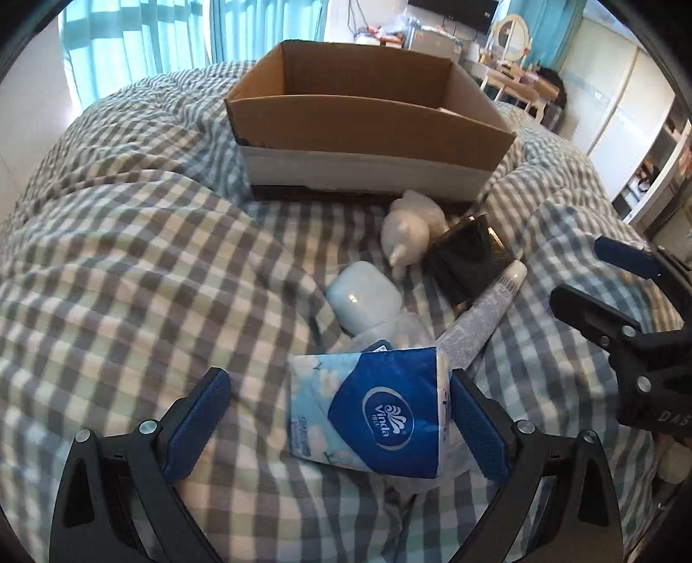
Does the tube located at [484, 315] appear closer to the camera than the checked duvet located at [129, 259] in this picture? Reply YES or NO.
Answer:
NO
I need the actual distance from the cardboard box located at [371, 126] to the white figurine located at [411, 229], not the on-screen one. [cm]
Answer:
approx. 8.0cm
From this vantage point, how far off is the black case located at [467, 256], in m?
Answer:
approx. 0.175m
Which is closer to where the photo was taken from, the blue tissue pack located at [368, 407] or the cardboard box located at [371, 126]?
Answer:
the blue tissue pack
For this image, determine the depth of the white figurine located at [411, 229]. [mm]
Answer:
approx. 185mm
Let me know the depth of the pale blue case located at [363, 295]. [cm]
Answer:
approx. 16.6cm
